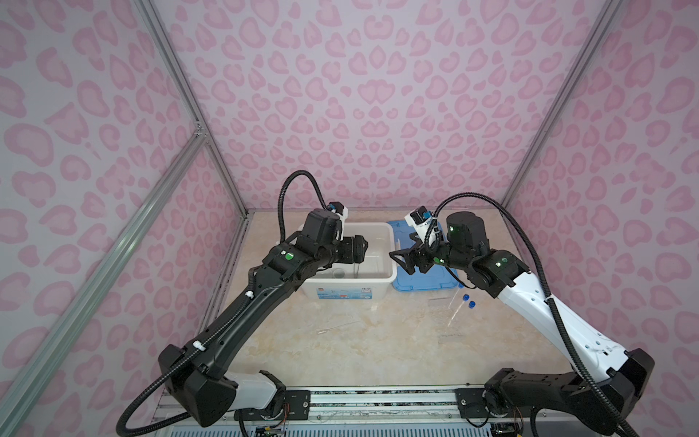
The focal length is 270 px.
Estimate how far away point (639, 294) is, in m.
0.679
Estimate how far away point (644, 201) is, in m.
0.666
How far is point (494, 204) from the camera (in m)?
0.558
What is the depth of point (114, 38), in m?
0.634
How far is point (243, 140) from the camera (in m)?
1.000
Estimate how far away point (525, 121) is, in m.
0.961
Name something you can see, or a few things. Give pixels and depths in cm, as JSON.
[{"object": "clear plastic pipette", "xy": [321, 331], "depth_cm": 88.0}, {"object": "clear plastic bag", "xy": [445, 335], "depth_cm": 84.3}, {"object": "aluminium base rail", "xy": [423, 410], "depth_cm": 74.4}]
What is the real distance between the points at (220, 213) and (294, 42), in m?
0.675
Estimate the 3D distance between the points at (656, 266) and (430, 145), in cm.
70.9
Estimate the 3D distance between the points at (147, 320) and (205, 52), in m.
0.768
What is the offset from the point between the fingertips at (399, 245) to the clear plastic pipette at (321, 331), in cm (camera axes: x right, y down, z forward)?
-22.9, 28.7, 15.8
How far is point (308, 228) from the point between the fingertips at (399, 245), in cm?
28.1
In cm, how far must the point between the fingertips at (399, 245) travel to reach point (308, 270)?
29.5
